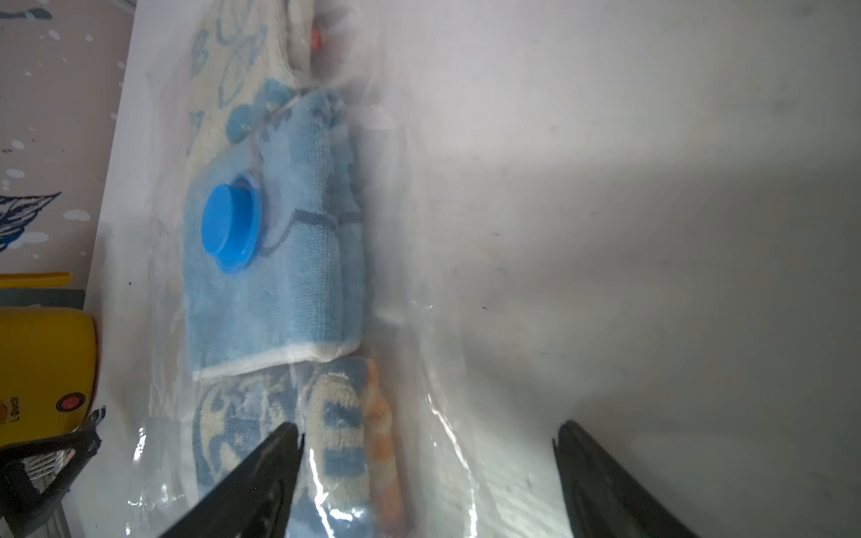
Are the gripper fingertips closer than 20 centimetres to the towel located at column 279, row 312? yes
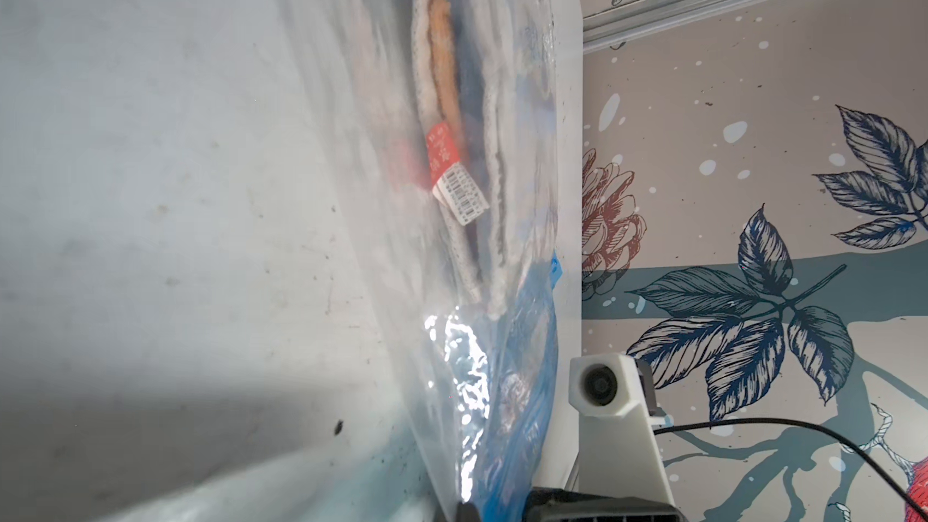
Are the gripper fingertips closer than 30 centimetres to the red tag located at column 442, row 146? yes
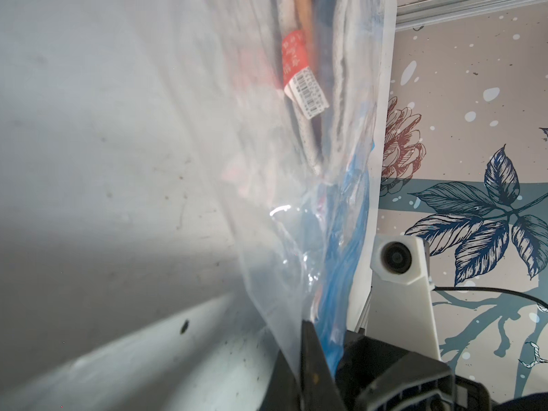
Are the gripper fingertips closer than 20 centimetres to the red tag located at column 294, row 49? yes
